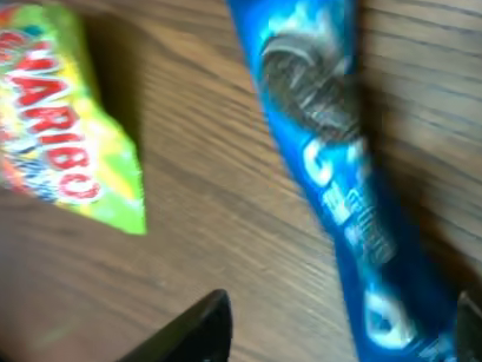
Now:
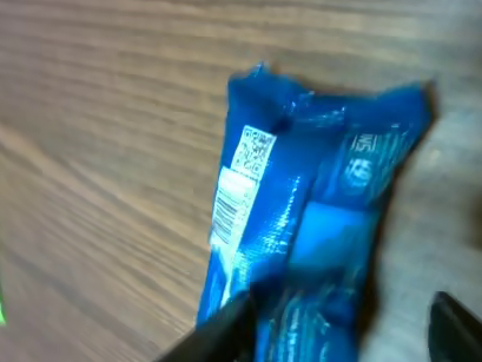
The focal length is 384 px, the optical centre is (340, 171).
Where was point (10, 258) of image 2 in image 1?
[162, 168]
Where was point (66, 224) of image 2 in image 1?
[239, 129]
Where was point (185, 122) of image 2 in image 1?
[410, 14]
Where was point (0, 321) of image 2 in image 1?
[141, 233]
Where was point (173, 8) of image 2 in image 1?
out of view
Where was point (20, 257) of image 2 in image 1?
[175, 167]
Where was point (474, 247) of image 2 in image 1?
out of view
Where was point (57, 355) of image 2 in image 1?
[204, 263]
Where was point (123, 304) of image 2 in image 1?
[296, 207]
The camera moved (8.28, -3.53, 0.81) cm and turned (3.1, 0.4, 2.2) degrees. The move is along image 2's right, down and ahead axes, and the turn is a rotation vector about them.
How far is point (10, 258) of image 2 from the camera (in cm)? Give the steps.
Same point in image 1: (162, 168)
Lens distortion: too large to triangulate
Estimated depth: about 21.9 cm
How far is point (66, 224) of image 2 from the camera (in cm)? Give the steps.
Same point in image 1: (239, 129)
Lens distortion: small
Corrected for the turn = (239, 129) rotated by (-3.1, -0.4, -2.2) degrees = (235, 154)
Parallax in x = 235 - 66 = 169 px
Pixels from centre = 235 - 340 = -105 px
Depth = (focal length * move right - pixels from centre * move ahead) / parallax = (384 * 8.28 - (-105) * 0.81) / 169 = (3179.52 - (-85.05)) / 169 = 3264.57 / 169 = 19.3 cm
